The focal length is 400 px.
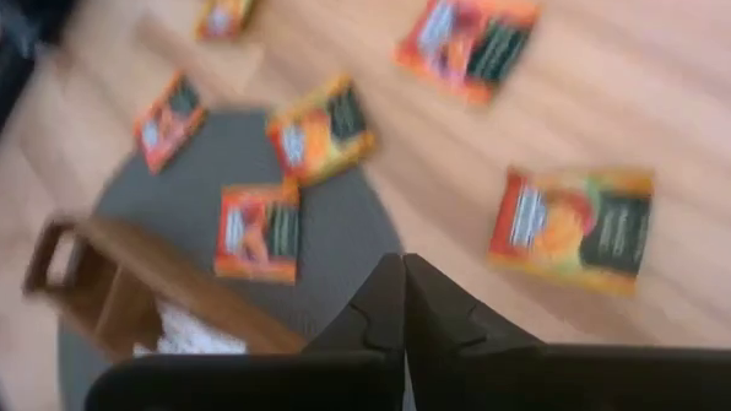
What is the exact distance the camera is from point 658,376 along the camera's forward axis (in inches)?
1.38

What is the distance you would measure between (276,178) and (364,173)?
7.4 centimetres

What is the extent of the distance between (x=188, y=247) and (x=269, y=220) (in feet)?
0.294

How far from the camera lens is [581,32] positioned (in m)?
0.229

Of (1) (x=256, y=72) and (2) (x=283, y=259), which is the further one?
(1) (x=256, y=72)

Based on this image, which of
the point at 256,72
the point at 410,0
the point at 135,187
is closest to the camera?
the point at 410,0

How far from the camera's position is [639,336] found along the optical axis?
201 mm

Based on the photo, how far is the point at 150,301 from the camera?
0.326m

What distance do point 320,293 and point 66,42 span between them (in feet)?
1.478

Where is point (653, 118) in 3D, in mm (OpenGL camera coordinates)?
(153, 46, -209)

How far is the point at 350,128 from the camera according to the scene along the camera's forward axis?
0.275m

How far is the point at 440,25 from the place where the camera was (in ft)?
0.843

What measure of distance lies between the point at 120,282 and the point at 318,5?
26.3 centimetres

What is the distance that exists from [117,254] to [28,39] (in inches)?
13.21

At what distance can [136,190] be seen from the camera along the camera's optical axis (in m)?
0.373

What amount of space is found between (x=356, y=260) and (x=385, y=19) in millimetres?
174

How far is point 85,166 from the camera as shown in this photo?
41.6 centimetres

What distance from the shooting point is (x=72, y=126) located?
435 mm

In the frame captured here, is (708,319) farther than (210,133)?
No

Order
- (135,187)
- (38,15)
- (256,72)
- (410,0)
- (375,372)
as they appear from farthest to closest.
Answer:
(38,15)
(135,187)
(256,72)
(410,0)
(375,372)

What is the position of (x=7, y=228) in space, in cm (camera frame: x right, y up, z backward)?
(-42.5, -2.8, -46.7)

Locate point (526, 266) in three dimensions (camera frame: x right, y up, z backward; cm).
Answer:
(9.1, -3.4, -22.4)

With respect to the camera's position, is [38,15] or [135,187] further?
[38,15]
